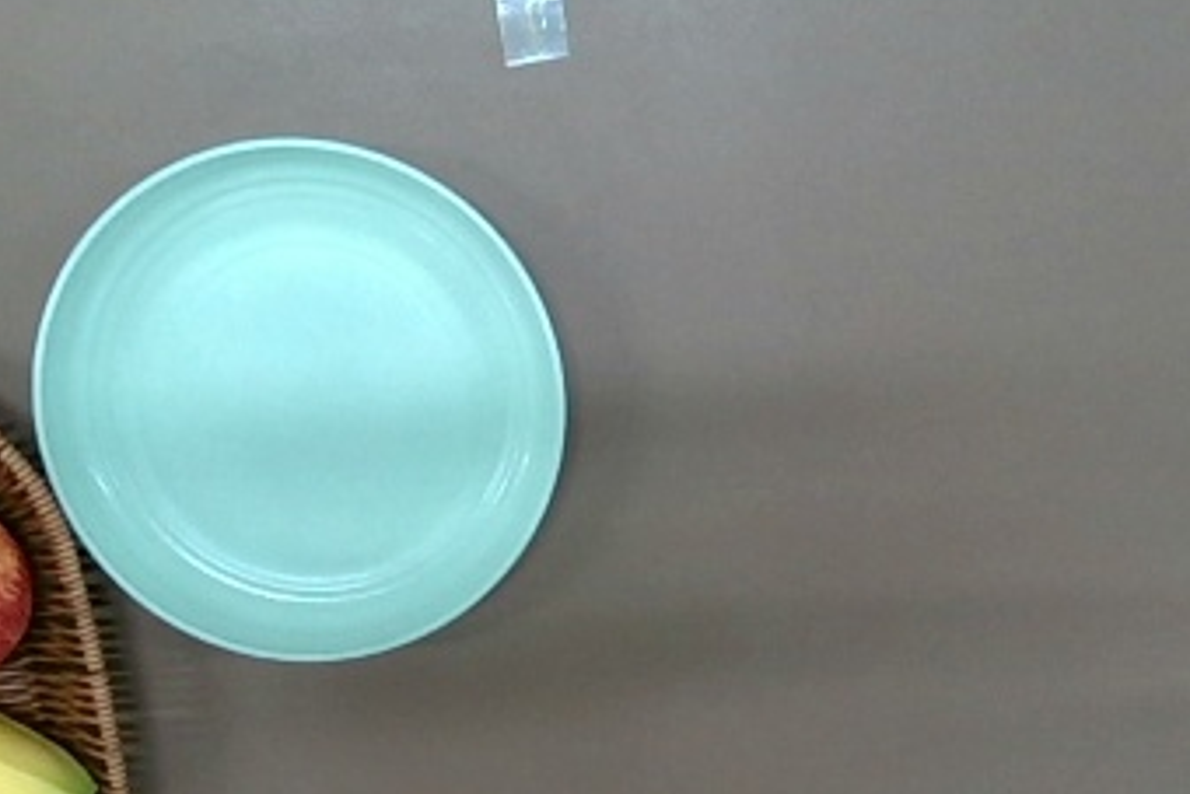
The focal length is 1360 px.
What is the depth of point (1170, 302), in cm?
52.2
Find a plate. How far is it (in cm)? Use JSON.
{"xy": [299, 379], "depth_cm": 52.4}
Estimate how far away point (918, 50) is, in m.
0.50
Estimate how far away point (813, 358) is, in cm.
52.7
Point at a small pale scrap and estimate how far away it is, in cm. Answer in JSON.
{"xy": [530, 8], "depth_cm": 49.2}
